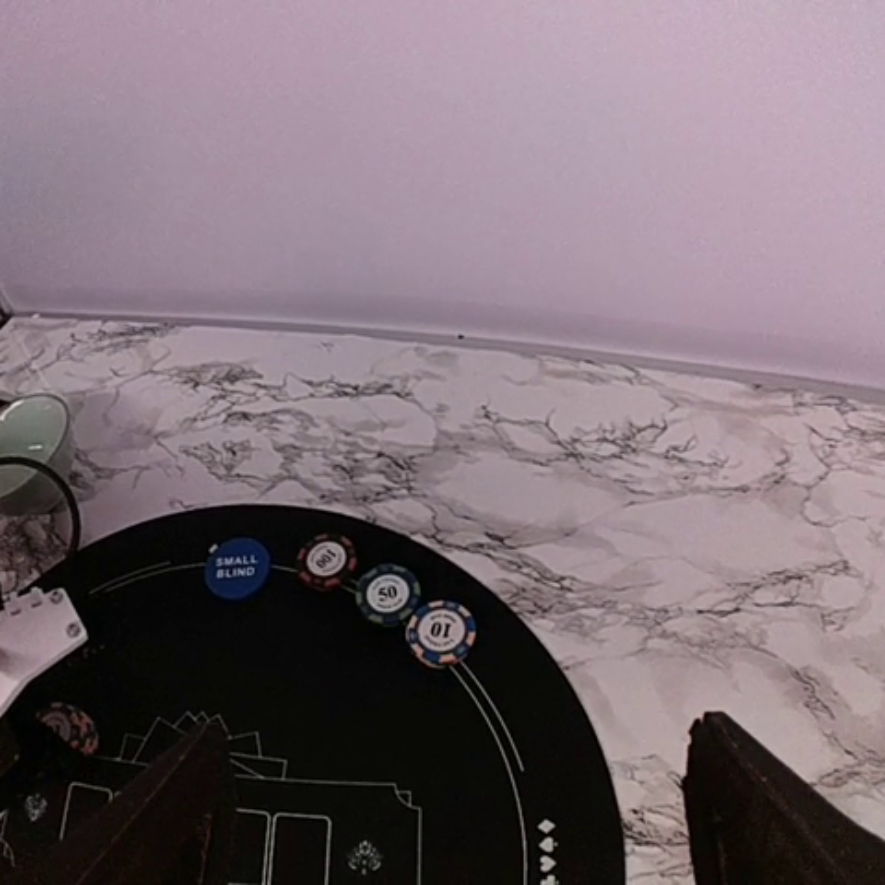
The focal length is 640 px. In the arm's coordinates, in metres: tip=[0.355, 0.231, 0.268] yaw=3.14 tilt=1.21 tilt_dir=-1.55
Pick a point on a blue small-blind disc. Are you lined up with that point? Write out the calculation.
Blue small-blind disc: at (238, 568)
Spot straight below the gripper: (491, 872)
Gap right in the picture ≈ -0.166 m
Gap up in the picture ≈ 0.194 m
Picture right, in the arm's axes = (cos(yaw), sin(yaw)) = (cos(3.14), sin(3.14)) = (-1.000, 0.002)
Picture up, in the arm's axes = (-sin(yaw), cos(yaw)) = (-0.002, -1.000)
Move = gap right · picture right + gap up · picture up = -0.166 · (-1.000, 0.002) + 0.194 · (-0.002, -1.000) = (0.166, -0.194) m
Goal = tip + move = (0.355, 0.231) + (0.166, -0.194) = (0.521, 0.037) m
Distance to move = √(0.166² + (-0.194)²) = 0.255 m
Lined up (within 0.02 m)? 0.255 ≥ 0.02, so no
